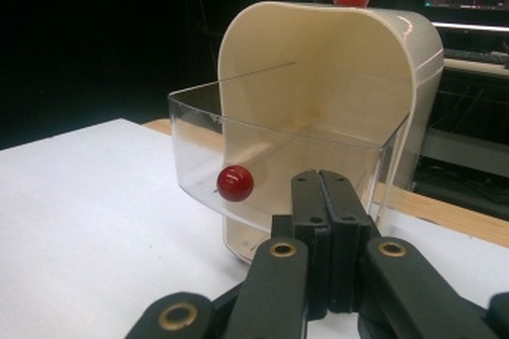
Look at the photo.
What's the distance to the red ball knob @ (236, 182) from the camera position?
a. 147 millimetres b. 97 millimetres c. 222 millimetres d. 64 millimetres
a

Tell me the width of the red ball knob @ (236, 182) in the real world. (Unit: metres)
0.017 metres

